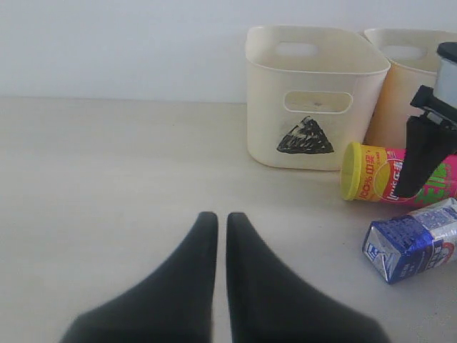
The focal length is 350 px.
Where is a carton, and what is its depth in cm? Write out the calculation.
Location: (414, 239)
Edges: (406, 215), (423, 271)
Apparent size = sqrt((423 - 406)^2 + (271 - 215)^2) = 59 px
Physical size: about 5.2 cm
Depth = focal length * physical size / apparent size = 350 * 5.2 / 59 = 30.8 cm
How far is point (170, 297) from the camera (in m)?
0.065
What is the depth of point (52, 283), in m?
0.329
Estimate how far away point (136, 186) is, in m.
0.453
